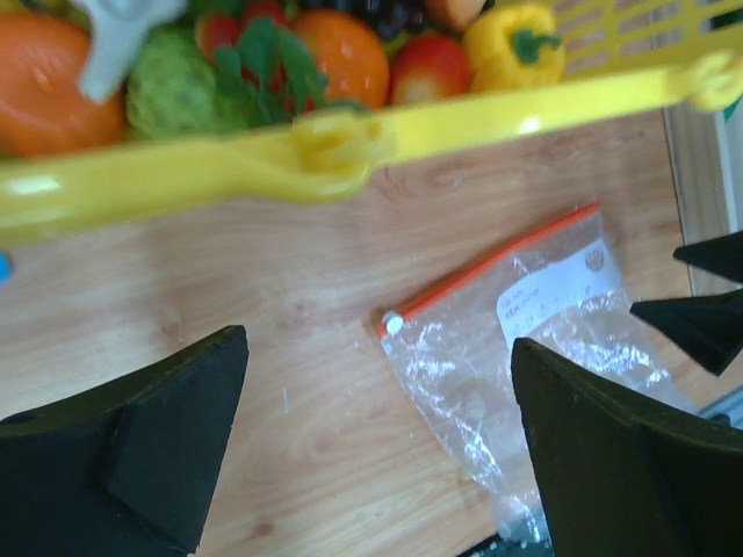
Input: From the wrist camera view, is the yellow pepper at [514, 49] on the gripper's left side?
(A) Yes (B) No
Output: B
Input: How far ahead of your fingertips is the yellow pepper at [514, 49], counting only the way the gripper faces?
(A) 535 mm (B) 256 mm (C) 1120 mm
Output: B
